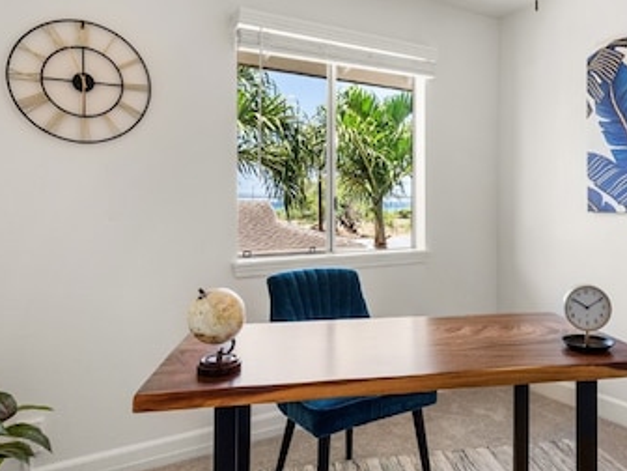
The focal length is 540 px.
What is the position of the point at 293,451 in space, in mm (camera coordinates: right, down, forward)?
(-67, 1049, 2810)

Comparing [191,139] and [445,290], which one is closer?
[191,139]

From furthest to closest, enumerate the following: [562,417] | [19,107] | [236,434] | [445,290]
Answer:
[445,290]
[562,417]
[19,107]
[236,434]

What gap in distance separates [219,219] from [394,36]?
1.54 metres

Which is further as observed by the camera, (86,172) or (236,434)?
(86,172)

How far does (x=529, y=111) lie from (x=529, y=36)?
512 mm

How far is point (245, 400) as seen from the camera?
1352 millimetres

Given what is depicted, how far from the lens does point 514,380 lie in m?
1.41

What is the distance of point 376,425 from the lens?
3021 mm

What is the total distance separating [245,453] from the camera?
195cm

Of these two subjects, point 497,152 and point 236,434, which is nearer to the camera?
point 236,434

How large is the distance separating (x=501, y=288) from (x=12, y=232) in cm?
288

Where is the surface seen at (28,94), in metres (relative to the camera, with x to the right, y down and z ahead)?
(-1.17, -0.60, 2.47)

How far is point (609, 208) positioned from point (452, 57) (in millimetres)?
1450

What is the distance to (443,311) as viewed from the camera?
11.7ft

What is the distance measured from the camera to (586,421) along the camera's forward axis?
1.51m

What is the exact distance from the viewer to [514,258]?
3605 mm

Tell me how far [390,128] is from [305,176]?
0.72 m

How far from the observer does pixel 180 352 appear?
173cm

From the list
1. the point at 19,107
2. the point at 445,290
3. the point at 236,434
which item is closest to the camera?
the point at 236,434

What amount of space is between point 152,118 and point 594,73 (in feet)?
7.93

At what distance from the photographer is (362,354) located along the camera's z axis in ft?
5.27

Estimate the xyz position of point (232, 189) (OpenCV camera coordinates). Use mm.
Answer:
(-396, -246, 2910)
